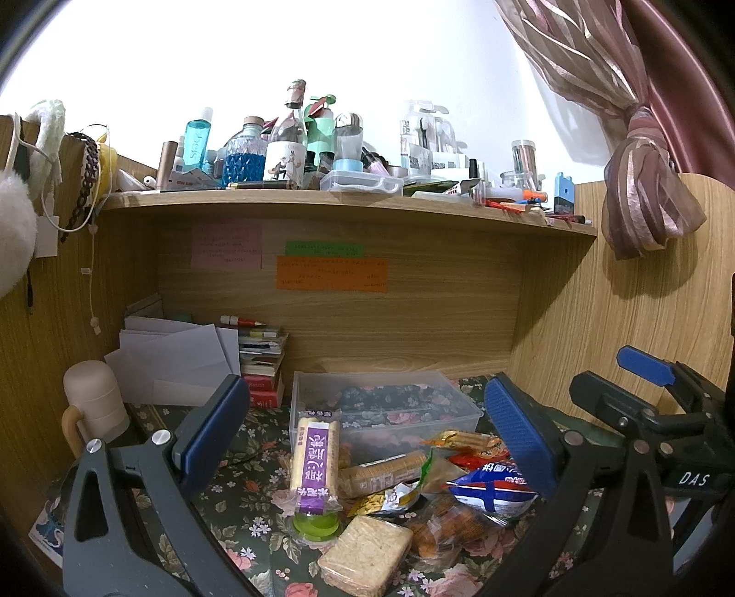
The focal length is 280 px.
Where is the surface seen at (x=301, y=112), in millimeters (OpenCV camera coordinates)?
(-88, -246, 312)

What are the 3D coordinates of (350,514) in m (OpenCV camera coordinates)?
(-0.019, 0.232, 0.236)

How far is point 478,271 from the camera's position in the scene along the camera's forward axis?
0.557 metres

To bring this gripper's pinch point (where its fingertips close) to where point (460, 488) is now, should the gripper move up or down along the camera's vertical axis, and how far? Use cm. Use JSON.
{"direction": "down", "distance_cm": 14.1}

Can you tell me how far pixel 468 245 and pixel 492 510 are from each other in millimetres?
476

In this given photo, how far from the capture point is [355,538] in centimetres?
17.4

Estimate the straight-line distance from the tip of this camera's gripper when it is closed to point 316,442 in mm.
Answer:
178

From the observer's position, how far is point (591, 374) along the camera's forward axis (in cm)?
10.2

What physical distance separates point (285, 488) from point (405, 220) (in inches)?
15.98

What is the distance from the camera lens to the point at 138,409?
0.899ft

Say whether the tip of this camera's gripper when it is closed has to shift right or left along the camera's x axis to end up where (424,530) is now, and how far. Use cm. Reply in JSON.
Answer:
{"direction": "right", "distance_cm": 5.1}

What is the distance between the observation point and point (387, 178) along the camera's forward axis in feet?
0.945

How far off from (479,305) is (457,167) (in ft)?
0.943

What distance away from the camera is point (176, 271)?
0.457 m

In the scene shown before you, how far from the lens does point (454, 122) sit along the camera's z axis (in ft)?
1.657

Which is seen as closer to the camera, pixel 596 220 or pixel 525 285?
pixel 596 220

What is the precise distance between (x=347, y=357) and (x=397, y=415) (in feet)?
0.505

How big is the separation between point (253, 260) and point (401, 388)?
0.354 m

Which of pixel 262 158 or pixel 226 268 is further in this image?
pixel 226 268

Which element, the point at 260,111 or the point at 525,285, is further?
the point at 525,285

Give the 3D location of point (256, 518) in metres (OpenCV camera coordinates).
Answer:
(-0.113, 0.225, 0.205)

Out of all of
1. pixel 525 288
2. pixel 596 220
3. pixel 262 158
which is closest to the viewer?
pixel 262 158

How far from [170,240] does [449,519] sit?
607 mm

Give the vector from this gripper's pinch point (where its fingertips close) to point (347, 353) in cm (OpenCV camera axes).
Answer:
(-4.0, 7.6, 41.5)

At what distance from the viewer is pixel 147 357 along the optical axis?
323mm

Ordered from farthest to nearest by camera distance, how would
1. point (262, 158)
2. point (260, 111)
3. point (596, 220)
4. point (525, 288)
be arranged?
point (525, 288) → point (260, 111) → point (596, 220) → point (262, 158)

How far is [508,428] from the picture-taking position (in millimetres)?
82
